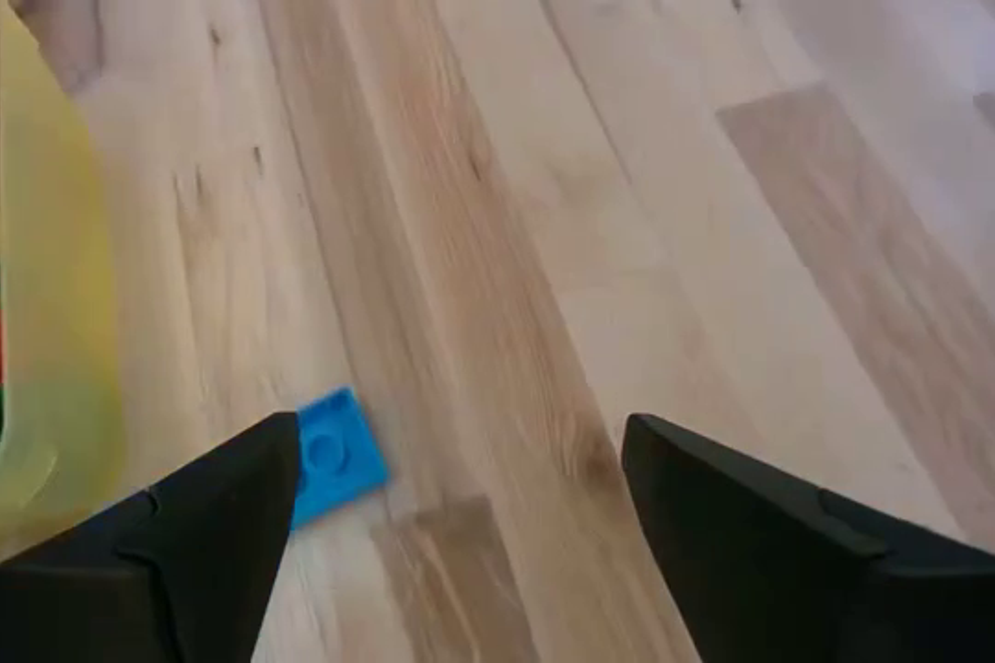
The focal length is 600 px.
Lining up the fingers on the blue block seen at 345,470 means moving them three centimetres to the left and five centimetres down.
Ignoring sideways offset, the blue block seen at 345,470 is ahead of the fingertips along the gripper's axis by seven centimetres.
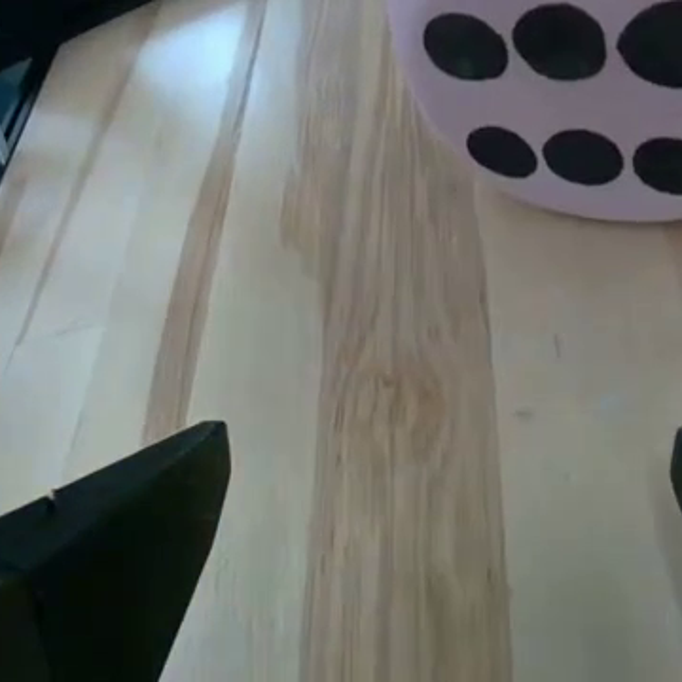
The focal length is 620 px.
Lining up the fingers on the pink die means moving them three centimetres to the right and six centimetres up.
Ignoring sideways offset, the pink die is ahead of the fingertips along the gripper's axis by three centimetres.
